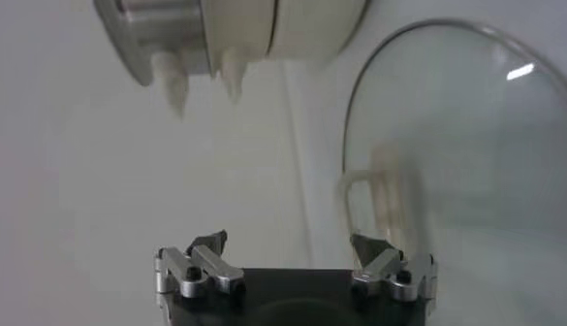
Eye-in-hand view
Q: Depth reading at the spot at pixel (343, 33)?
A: 0.308 m
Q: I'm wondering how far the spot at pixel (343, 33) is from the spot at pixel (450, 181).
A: 0.170 m
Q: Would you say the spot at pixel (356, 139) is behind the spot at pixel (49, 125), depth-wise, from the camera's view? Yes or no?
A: no
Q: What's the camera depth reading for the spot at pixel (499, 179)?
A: 0.191 m
